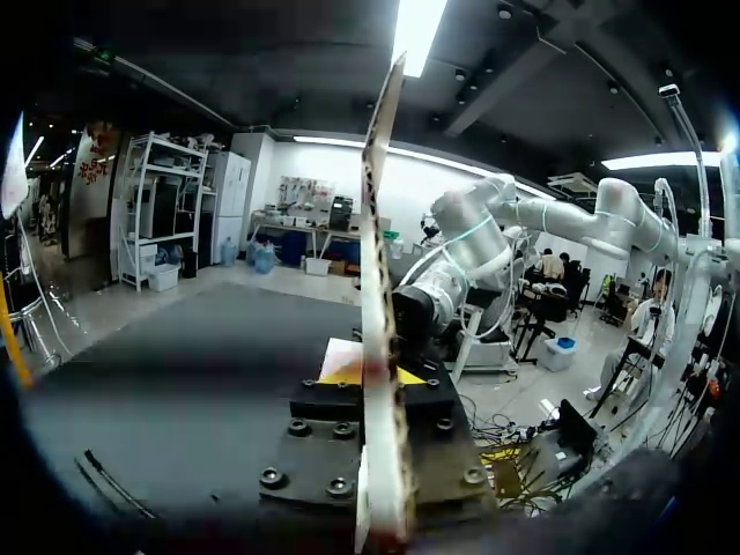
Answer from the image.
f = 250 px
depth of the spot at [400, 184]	4.8 m
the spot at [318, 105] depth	4.0 m
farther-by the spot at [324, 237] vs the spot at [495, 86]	2.5 m
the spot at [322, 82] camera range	3.1 m
